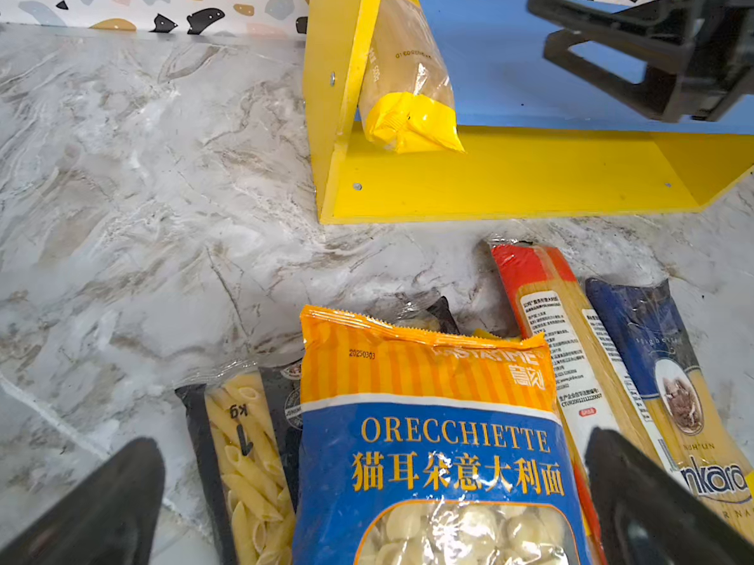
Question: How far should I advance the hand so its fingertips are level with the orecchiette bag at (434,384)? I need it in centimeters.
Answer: 12.5

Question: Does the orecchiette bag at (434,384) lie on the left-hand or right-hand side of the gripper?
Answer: right

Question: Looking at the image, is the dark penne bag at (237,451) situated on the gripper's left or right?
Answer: left

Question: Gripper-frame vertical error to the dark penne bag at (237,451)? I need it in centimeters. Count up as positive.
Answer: -15.3

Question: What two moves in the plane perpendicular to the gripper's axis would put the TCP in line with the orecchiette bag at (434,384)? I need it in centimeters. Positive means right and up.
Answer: 3.6, -10.9

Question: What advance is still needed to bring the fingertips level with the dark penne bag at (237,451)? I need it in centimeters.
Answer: 11.9

